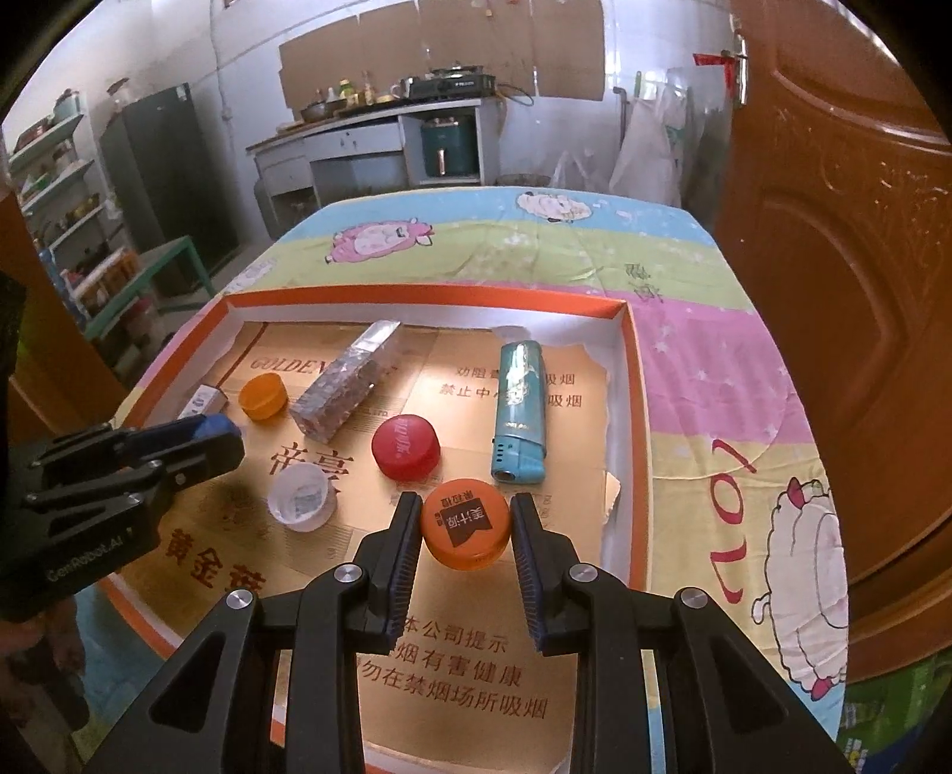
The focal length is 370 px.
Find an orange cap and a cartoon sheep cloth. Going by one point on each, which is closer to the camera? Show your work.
Orange cap: at (464, 522), depth ≈ 11.2 cm
Cartoon sheep cloth: at (368, 240), depth ≈ 34.8 cm
Depths: 11.2 < 34.8
Answer: orange cap
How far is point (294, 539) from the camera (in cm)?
14.4
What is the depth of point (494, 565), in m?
0.132
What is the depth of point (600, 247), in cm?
29.6
